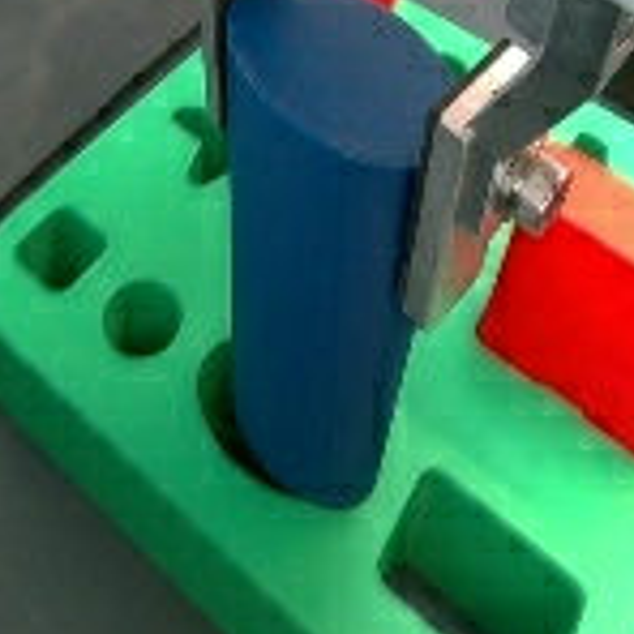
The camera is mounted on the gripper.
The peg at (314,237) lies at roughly 13.1 cm from the camera.
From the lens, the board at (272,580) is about 18.5 cm away.
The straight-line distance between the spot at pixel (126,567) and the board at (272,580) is 7.4 cm.
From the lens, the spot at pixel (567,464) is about 21.3 cm away.
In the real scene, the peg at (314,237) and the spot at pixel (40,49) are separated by 25.1 cm, point to point.
